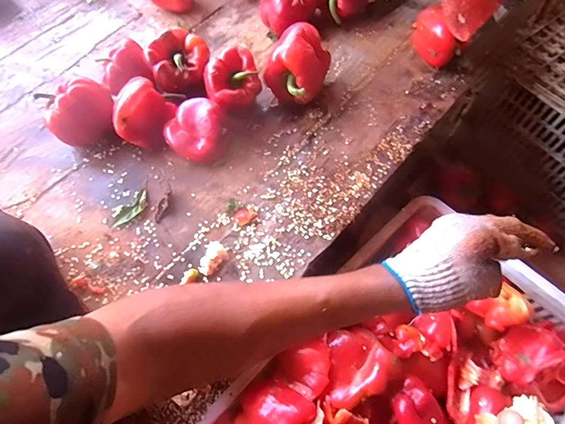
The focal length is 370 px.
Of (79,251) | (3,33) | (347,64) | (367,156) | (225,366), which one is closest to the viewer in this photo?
(225,366)

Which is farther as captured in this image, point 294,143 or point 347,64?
point 347,64

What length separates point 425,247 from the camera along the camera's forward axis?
35.2 cm

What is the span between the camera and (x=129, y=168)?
1.880 ft

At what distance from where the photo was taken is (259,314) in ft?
0.995

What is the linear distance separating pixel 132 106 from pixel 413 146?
0.430m

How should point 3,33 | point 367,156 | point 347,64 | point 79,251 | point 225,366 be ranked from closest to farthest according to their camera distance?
point 225,366 < point 79,251 < point 367,156 < point 347,64 < point 3,33

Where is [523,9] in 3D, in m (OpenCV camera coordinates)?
(0.453, -0.379, 0.699)

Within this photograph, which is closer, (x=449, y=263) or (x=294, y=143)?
(x=449, y=263)

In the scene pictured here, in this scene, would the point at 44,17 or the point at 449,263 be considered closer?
the point at 449,263

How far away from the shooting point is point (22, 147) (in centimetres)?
60.1

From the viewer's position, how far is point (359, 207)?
53.7 centimetres

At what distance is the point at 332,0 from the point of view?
67.5 centimetres

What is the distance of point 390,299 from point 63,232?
0.454 m

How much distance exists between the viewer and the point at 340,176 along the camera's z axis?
55.9cm

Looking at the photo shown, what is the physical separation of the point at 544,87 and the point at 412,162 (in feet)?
1.006

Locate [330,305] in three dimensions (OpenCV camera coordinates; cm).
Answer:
(4.1, 8.0, 32.2)

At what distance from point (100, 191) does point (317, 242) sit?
0.332 meters

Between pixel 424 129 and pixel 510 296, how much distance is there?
278 mm

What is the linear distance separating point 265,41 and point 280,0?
74mm

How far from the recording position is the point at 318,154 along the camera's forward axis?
1.892 ft

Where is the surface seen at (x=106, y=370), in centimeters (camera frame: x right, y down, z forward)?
(-11.4, 10.2, 24.1)

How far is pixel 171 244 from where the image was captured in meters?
0.517
